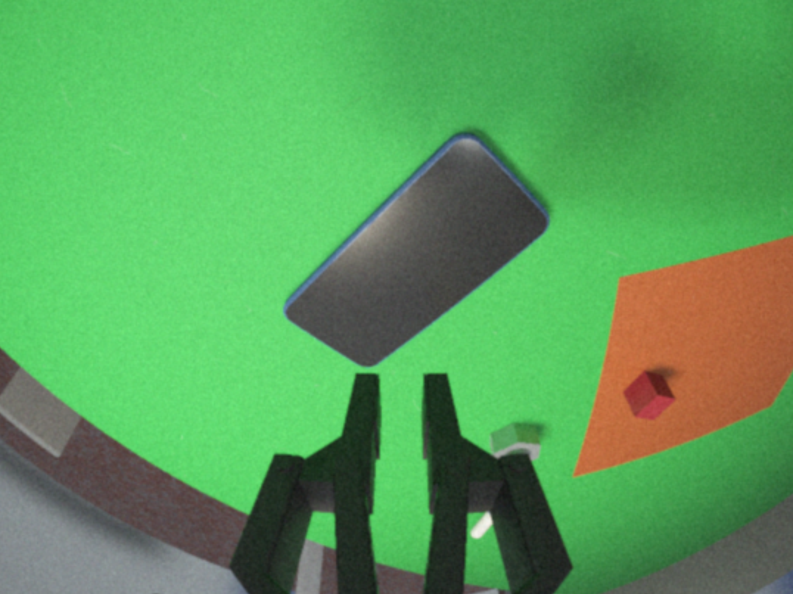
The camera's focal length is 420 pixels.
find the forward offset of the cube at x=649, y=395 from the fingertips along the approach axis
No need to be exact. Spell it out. Three inches.
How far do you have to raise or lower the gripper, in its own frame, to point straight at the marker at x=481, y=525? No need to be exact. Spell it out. Fifteen inches down.
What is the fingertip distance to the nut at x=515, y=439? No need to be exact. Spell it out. Nine inches.
